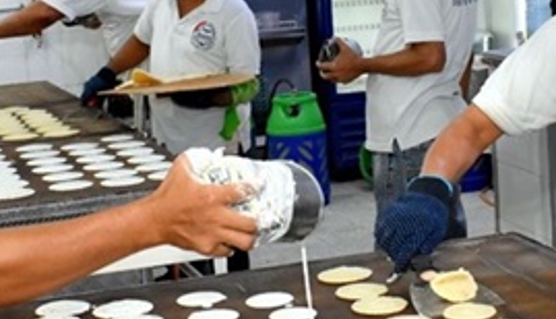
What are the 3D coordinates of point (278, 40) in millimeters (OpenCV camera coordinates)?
(-1, -632, 7291)

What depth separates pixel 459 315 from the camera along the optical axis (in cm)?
217

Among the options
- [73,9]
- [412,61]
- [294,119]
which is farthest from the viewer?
[294,119]

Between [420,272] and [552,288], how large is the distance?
0.78ft

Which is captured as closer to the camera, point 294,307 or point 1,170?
point 294,307

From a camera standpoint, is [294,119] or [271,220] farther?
[294,119]

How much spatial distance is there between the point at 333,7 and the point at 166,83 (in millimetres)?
3100

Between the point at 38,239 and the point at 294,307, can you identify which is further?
the point at 294,307

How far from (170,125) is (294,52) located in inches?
97.9

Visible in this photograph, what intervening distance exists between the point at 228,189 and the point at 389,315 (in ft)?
1.74

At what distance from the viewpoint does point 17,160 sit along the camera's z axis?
4.02 metres

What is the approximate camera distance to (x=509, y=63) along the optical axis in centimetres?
272

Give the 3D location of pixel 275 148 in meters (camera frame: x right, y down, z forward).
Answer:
(-0.01, -0.06, 6.99)

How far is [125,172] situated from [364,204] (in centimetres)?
343

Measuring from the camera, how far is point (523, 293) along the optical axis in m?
2.28

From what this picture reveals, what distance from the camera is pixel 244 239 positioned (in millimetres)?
1806

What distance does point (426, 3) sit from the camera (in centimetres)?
457

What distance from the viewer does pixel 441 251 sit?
2557 millimetres

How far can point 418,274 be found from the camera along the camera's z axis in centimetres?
240

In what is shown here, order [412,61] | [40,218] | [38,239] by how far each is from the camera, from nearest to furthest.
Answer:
1. [38,239]
2. [40,218]
3. [412,61]

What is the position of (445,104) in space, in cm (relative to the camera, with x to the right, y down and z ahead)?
(57, -18, 465)

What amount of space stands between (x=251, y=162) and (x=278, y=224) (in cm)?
9

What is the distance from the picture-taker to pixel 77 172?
12.2ft
